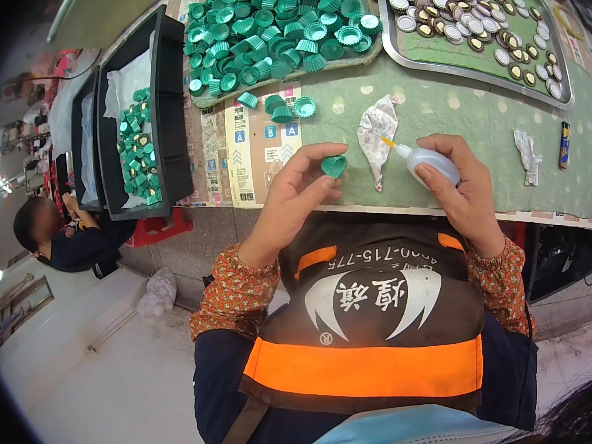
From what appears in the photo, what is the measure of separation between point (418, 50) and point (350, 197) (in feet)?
0.815

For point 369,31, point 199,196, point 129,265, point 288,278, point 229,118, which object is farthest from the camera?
point 129,265

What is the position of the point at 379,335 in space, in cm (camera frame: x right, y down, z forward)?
(8.8, 12.2, 21.1)

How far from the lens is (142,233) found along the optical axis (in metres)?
1.117

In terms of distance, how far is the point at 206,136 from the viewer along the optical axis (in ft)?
1.269

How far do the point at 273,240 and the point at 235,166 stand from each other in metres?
0.182

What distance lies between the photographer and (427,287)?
20.9cm

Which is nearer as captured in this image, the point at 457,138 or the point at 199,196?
the point at 457,138

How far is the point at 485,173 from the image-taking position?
0.540ft

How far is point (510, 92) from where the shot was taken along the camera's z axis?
0.572 ft

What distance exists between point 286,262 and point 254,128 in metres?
0.301

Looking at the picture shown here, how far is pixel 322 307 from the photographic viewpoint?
0.820ft

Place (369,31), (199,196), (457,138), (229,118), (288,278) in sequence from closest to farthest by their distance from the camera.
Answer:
(457,138)
(369,31)
(229,118)
(199,196)
(288,278)

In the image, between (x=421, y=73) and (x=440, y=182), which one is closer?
(x=440, y=182)

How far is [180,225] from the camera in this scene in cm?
146.0

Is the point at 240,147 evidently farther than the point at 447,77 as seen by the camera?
Yes

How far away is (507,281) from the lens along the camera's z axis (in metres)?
0.184

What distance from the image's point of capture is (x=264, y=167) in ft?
1.182

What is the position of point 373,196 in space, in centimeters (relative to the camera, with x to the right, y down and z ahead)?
(11.1, -3.7, 31.4)

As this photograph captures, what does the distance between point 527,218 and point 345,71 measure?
0.371m

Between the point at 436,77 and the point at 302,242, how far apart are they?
381mm

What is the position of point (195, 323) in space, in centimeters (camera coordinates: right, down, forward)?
(-17.6, 17.3, 33.8)

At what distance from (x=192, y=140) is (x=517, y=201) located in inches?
23.22
